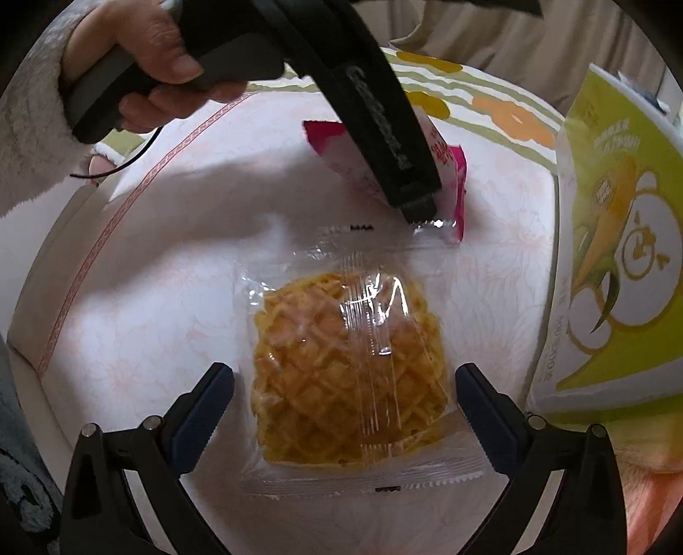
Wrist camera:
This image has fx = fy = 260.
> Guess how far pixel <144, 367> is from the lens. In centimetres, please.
10.8 centimetres.
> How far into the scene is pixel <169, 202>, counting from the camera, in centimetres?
15.7 centimetres.
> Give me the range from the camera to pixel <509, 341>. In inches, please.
4.3 inches.
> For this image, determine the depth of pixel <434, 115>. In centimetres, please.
51.3 centimetres.
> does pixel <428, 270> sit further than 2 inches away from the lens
Yes.
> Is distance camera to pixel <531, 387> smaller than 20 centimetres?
Yes.
